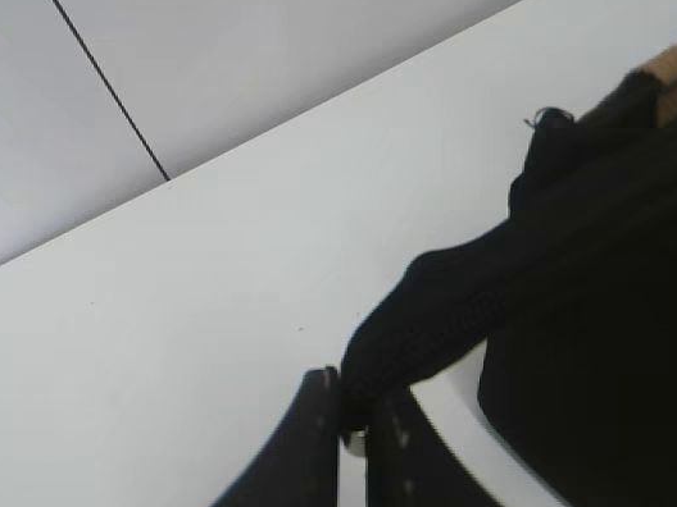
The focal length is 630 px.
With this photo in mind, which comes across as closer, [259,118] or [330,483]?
[330,483]

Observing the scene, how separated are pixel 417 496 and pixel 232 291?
0.318m

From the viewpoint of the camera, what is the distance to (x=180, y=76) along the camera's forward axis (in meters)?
0.440

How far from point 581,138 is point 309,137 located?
0.316 meters

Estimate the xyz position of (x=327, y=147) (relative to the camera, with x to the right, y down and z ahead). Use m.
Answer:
(-0.008, -0.075, 0.448)

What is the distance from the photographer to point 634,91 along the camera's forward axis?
0.164 meters

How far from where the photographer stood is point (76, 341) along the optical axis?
0.389 m

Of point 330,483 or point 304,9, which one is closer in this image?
point 330,483

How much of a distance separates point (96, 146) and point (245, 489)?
410 millimetres

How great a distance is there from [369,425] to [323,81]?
429mm

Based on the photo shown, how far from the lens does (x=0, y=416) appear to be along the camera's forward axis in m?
0.365

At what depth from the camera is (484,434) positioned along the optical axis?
0.979 ft

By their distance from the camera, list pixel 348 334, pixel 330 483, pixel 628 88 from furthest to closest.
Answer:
1. pixel 348 334
2. pixel 628 88
3. pixel 330 483

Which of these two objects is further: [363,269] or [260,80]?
[260,80]

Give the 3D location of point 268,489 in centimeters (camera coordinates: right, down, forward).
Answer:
(-0.9, 2.9, 7.8)

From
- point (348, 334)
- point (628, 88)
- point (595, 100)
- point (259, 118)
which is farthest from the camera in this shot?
point (259, 118)

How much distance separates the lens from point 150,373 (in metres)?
0.362

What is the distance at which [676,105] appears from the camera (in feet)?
0.547

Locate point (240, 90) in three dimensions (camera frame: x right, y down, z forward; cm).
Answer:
(-7.3, -12.1, 46.8)

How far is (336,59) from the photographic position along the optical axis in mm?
491

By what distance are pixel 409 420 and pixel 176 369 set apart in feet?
0.937

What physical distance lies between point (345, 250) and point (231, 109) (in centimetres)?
16.3

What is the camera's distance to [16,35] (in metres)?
0.375
